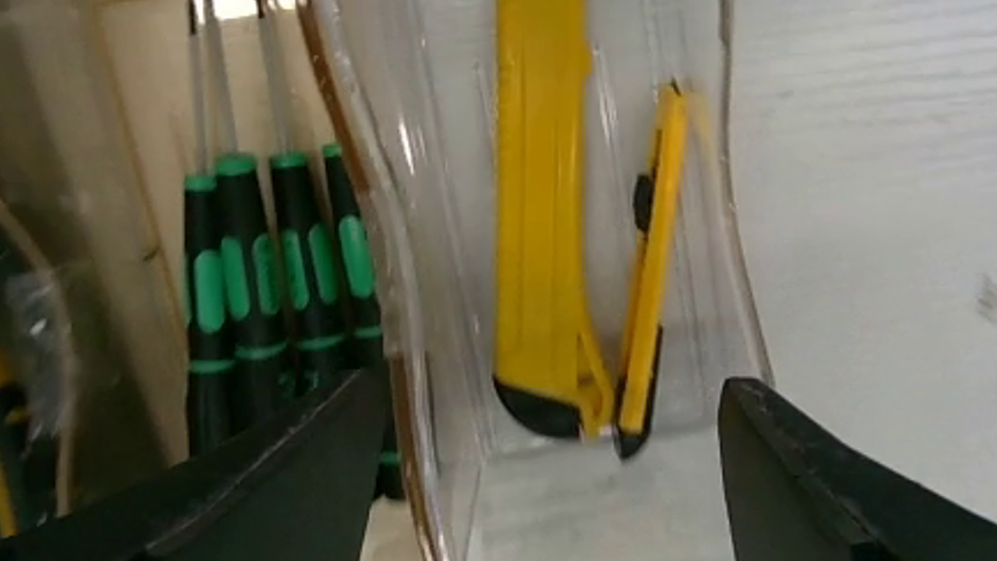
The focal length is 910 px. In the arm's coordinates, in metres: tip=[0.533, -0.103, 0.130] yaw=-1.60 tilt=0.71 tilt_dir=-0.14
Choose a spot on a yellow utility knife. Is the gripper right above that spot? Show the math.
Yellow utility knife: pixel (552, 379)
Where the gripper would land: (530, 295)
Offset right in the picture ≈ 0.006 m
Offset up in the picture ≈ -0.024 m
Picture right, in the arm's axes = (cos(yaw), sin(yaw)) = (cos(-1.60), sin(-1.60)) = (-0.029, -1.000)
Picture up, in the arm's axes = (-sin(yaw), cos(yaw)) = (1.000, -0.029)
Move = offset right · picture right + offset up · picture up = 0.006 · (-0.029, -1.000) + (-0.024) · (1.000, -0.029) = (-0.024, -0.005) m
Target = tip + move = (0.533, -0.103) + (-0.024, -0.005) = (0.509, -0.108) m
Length of the move = √((-0.024)² + (-0.005)²) = 0.025 m
Lined up (within 0.02 m)? 0.025 ≥ 0.02, so no
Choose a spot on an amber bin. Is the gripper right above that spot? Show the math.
Amber bin: pixel (33, 17)
Where the gripper would land: (530, 295)
Offset right in the picture ≈ -0.118 m
Offset up in the picture ≈ 0.069 m
Picture right, in the arm's axes = (cos(yaw), sin(yaw)) = (cos(-1.60), sin(-1.60)) = (-0.029, -1.000)
Picture up, in the arm's axes = (-sin(yaw), cos(yaw)) = (1.000, -0.029)
Move = offset right · picture right + offset up · picture up = -0.118 · (-0.029, -1.000) + 0.069 · (1.000, -0.029) = (0.072, 0.116) m
Target = tip + move = (0.533, -0.103) + (0.072, 0.116) = (0.605, 0.013) m
Length of the move = √(0.072² + 0.116²) = 0.137 m
Lined up (within 0.02 m)? 0.137 ≥ 0.02, so no
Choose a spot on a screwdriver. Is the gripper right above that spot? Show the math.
Screwdriver: pixel (310, 275)
Where the gripper would land: (530, 295)
Offset right in the picture ≈ -0.056 m
Offset up in the picture ≈ 0.005 m
Picture right, in the arm's axes = (cos(yaw), sin(yaw)) = (cos(-1.60), sin(-1.60)) = (-0.029, -1.000)
Picture up, in the arm's axes = (-sin(yaw), cos(yaw)) = (1.000, -0.029)
Move = offset right · picture right + offset up · picture up = -0.056 · (-0.029, -1.000) + 0.005 · (1.000, -0.029) = (0.007, 0.056) m
Target = tip + move = (0.533, -0.103) + (0.007, 0.056) = (0.540, -0.047) m
Length of the move = √(0.007² + 0.056²) = 0.056 m
Lined up (within 0.02 m)? 0.056 ≥ 0.02, so no
